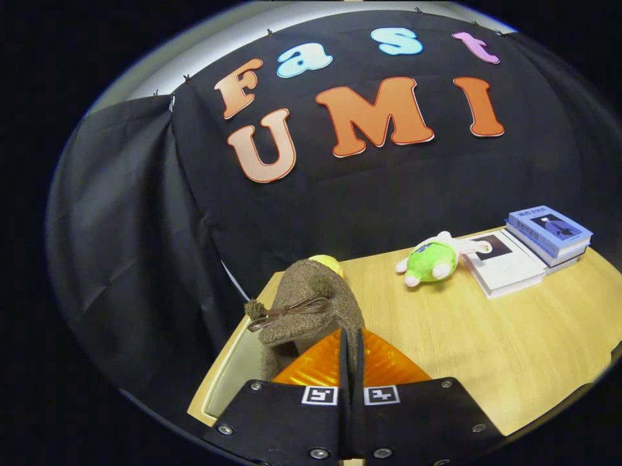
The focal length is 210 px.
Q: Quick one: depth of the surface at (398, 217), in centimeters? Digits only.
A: 74.0
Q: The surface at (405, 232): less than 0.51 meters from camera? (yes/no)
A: no
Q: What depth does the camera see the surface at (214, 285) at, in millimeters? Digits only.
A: 977
